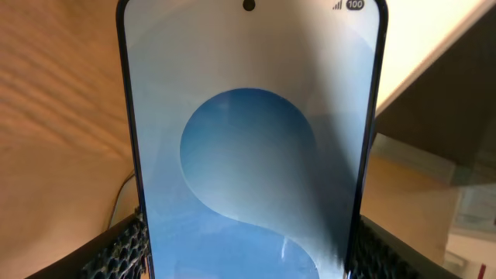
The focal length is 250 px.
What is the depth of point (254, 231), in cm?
8.8
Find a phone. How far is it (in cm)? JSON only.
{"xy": [250, 72], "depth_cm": 7.3}
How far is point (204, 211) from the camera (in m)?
0.086
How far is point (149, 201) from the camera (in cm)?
8.6
